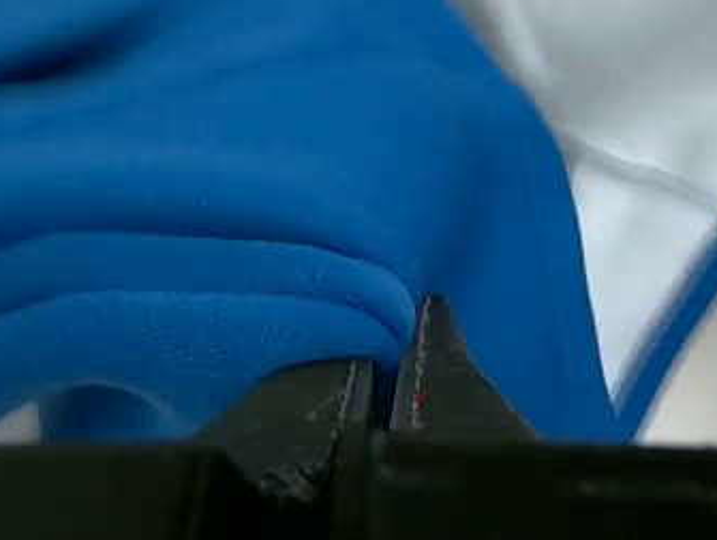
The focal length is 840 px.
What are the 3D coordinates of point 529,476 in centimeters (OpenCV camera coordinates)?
(0.7, 0.8, 3.4)

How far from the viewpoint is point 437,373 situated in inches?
4.03

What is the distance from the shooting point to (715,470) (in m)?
0.033

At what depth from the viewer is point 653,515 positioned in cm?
3.3

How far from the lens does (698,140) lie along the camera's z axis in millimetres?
379

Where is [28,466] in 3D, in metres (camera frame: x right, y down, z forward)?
(-0.014, 0.008, 0.037)

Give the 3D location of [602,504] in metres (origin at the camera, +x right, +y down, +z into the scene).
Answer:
(0.010, 0.009, 0.033)

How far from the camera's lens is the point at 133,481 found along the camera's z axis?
0.122 ft

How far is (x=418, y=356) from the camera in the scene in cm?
10.9

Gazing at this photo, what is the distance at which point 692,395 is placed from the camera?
29.78 inches

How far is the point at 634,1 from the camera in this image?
37.4 cm

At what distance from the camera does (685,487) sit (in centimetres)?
3.3
